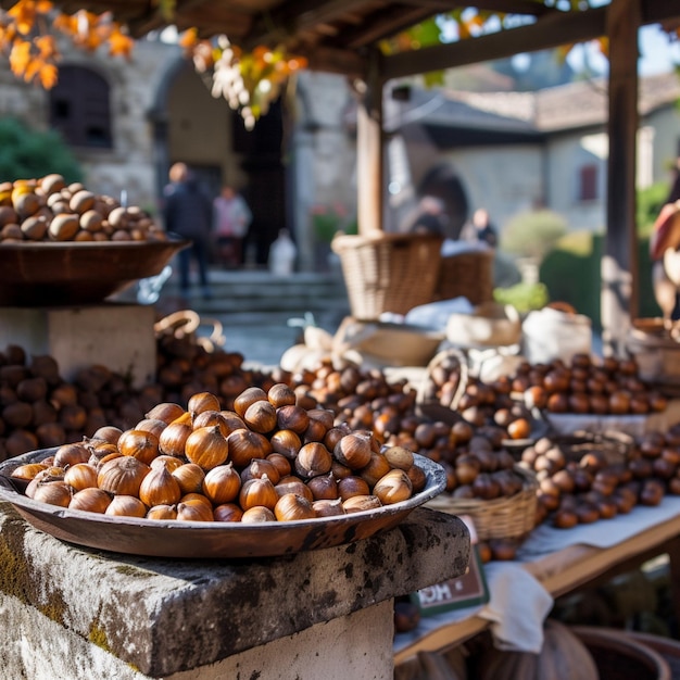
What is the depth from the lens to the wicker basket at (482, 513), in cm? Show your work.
Edges: (433, 509), (530, 470)
Physical size parallel to the image plane ≈ 33.1 cm
Size in pixels = √((530 - 433)² + (509 - 470)²) = 105 px
Focal length ≈ 850 px
Depth = focal length · physical size / size in pixels = 850 · 33.1 / 105 = 268.0 cm
